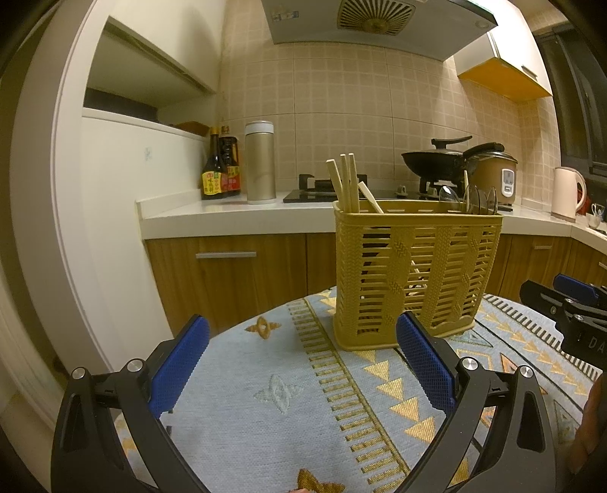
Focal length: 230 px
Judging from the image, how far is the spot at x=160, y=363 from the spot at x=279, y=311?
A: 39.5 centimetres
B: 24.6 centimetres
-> B: 24.6 centimetres
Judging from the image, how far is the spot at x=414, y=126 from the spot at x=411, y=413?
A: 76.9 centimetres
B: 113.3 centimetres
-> B: 113.3 centimetres
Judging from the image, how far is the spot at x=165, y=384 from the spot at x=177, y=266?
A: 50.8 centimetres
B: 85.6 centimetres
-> A: 50.8 centimetres
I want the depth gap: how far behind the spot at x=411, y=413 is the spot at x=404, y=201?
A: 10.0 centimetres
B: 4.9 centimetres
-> A: 10.0 centimetres
